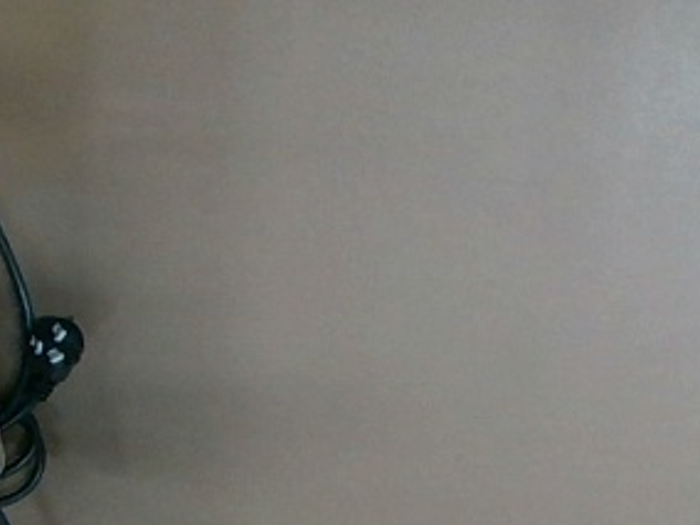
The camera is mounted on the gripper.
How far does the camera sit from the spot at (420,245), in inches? 23.9 in
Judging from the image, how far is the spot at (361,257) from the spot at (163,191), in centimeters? 13.1 cm
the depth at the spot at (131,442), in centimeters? 64.7 cm
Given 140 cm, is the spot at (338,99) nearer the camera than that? yes
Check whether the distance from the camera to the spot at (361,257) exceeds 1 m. no
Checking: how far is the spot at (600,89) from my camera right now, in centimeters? 58.4 cm
